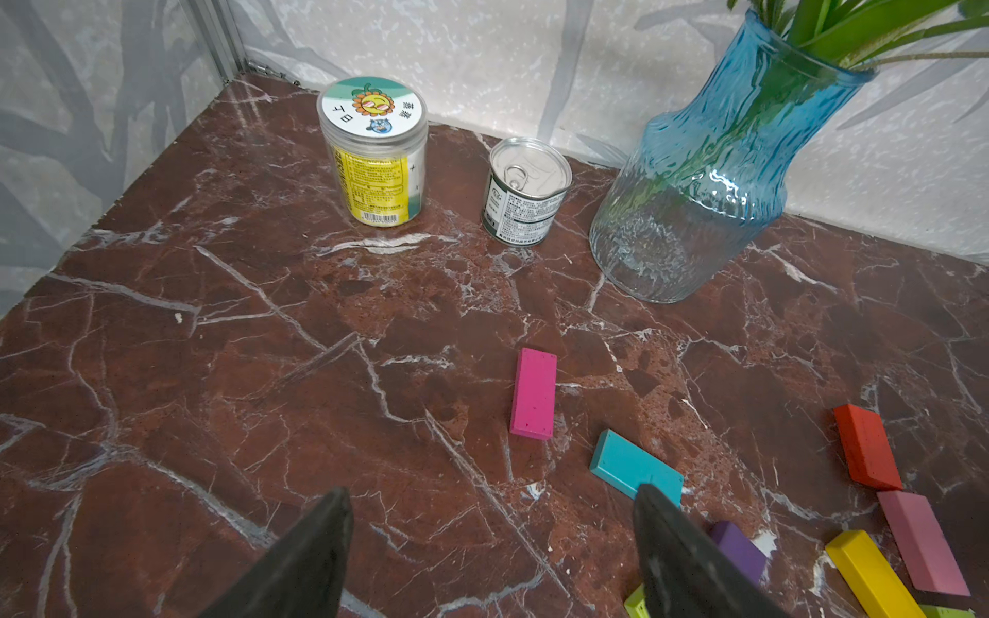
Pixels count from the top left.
Depth reading at the teal bar seen at 634,470? Answer in inches. Digits only. -> 9.6
how much to nudge the hand left or right for the magenta bar seen at 533,393
Answer in inches. Digits only. Use signs: + is right. -> 1.2
Find the left/right offset of the teal bar seen at 634,470 relative to the tips of the gripper. Answer in inches. Digits only. Count right as positive. -> 3.9
Compute the distance along the gripper's forward axis from the finger tips to the magenta bar seen at 533,393. Answer in inches. Digits only. -> 5.5
